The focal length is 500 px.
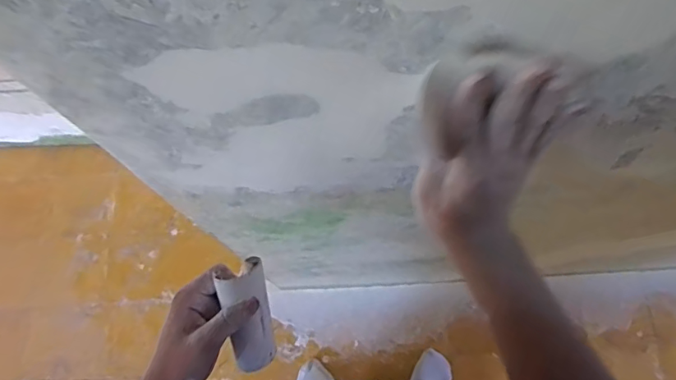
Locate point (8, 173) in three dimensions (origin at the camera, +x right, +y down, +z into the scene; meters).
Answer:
(-1.045, -0.057, 1.607)

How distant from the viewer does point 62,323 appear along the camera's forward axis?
4.921 ft

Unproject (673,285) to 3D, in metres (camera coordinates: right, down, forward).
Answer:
(0.953, 0.267, 1.430)

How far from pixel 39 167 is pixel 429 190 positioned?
1.61 metres

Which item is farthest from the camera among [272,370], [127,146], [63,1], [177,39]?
[272,370]

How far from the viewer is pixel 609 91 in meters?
0.33

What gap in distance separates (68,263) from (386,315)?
0.97 m

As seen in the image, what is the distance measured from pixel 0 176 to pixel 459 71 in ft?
5.75

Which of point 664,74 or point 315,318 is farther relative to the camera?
point 315,318

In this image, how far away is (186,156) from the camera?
1.355ft

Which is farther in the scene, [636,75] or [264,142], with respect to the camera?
[264,142]

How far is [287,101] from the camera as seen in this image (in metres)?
0.33

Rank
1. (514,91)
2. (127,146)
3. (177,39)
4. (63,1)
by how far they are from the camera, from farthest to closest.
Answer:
1. (127,146)
2. (514,91)
3. (177,39)
4. (63,1)

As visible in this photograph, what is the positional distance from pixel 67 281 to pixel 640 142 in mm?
1551

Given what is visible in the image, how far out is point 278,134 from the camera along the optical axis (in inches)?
15.10

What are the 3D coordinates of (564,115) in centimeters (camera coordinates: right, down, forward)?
(16.2, -5.4, 35.0)

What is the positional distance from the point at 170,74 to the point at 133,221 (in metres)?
1.38

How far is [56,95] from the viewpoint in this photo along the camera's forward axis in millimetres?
299

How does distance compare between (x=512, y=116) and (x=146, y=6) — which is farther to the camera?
(x=512, y=116)

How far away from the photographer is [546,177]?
20.79 inches

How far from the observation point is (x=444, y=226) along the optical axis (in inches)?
14.79

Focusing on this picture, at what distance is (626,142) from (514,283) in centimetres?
17.3

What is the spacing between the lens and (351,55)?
0.28 m
